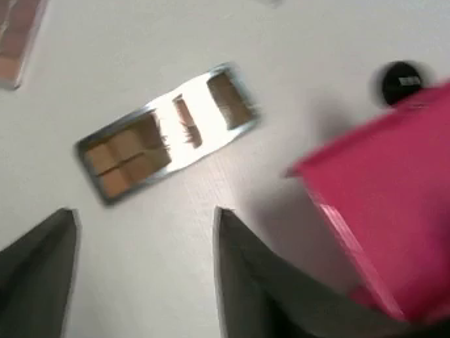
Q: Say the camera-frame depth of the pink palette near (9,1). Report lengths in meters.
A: 0.391
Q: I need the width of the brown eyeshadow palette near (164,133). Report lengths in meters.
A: 0.055
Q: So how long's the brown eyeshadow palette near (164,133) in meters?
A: 0.131
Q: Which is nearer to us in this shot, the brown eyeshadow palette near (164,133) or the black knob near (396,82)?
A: black knob
